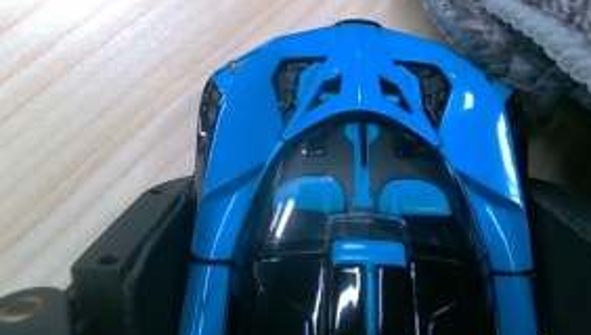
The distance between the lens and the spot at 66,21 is 135 millimetres.
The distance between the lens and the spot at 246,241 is 79 millimetres.
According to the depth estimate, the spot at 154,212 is 79 millimetres from the camera.
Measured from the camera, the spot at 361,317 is 69 millimetres away.
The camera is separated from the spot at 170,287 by 78 millimetres.
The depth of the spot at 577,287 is 69 millimetres.
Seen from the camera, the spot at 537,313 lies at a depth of 73 millimetres.
